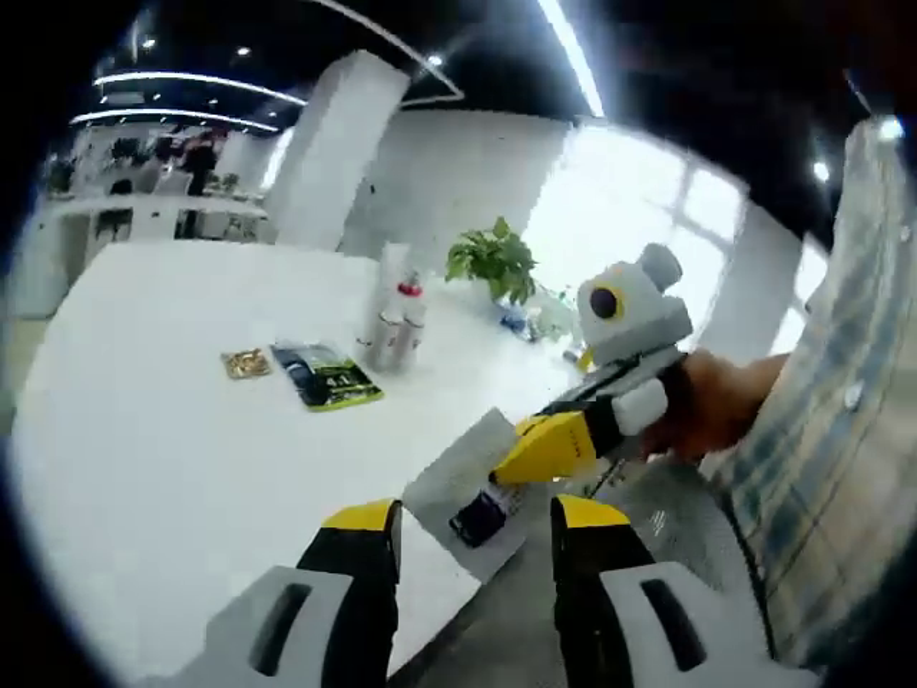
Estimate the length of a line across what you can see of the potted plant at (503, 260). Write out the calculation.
Actual size: about 31.0 cm
Edge pixels: (459, 242), (529, 272)
Size in pixels = sqrt((529 - 459)^2 + (272 - 242)^2) = 76 px
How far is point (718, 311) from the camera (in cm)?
183.9
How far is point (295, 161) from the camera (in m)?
1.902
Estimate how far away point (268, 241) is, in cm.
215.9
